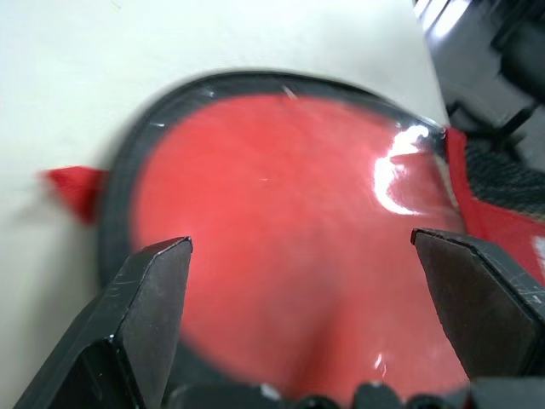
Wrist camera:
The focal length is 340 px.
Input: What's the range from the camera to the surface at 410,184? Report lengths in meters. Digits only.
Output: 0.189
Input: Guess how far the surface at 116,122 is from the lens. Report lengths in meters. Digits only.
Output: 0.150
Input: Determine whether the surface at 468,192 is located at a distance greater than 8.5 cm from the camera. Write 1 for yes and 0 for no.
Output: 1
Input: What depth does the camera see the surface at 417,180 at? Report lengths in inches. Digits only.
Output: 7.6
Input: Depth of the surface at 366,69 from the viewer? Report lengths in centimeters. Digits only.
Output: 24.7
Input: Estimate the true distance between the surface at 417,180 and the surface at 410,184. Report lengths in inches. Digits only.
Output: 0.3
